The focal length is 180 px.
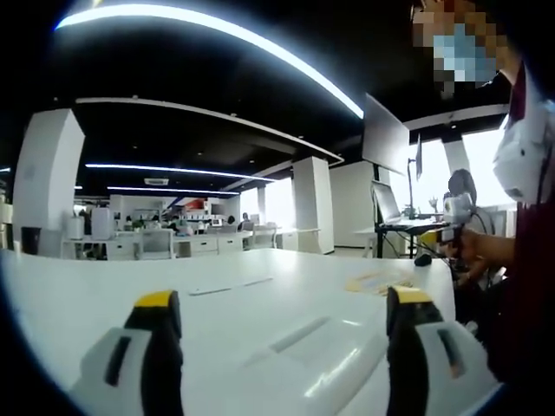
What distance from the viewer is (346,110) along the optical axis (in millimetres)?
3057

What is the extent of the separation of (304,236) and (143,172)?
5.50 m

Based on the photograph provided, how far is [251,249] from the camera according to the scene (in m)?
2.91

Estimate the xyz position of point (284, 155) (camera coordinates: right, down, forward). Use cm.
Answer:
(12.0, -150.1, 514.3)

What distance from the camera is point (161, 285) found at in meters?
0.46

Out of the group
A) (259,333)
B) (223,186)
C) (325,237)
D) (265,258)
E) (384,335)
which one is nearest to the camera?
(384,335)

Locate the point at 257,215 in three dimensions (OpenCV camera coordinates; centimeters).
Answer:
(-78.7, 27.2, 602.6)

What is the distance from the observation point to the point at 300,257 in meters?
0.95

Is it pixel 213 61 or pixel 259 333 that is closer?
pixel 259 333

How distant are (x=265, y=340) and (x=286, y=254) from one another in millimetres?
822

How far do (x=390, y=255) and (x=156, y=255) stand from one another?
3037mm

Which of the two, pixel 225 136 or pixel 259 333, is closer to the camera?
pixel 259 333

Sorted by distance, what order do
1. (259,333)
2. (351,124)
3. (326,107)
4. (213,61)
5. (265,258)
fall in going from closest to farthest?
(259,333) → (265,258) → (213,61) → (326,107) → (351,124)

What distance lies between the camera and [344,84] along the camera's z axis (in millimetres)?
2245

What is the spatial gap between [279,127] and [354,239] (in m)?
3.50

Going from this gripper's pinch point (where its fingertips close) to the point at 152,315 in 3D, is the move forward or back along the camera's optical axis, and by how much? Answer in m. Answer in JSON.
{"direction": "back", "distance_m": 0.065}

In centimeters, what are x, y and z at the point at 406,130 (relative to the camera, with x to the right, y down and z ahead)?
(89.7, -54.9, 98.5)

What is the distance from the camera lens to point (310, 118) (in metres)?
3.33

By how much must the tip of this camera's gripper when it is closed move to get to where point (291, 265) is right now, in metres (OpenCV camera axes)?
(0.052, 0.212, 0.662)

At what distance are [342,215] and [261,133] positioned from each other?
3149 mm

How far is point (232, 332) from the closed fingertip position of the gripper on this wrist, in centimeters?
24.7

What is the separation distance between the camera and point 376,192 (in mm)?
878

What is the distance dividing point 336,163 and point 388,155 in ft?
15.34

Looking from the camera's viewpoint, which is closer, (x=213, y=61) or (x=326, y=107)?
(x=213, y=61)

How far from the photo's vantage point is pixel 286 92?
8.257 ft

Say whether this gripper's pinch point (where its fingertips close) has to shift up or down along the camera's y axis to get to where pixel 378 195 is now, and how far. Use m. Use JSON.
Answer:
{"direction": "up", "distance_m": 0.114}

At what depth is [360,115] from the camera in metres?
2.65
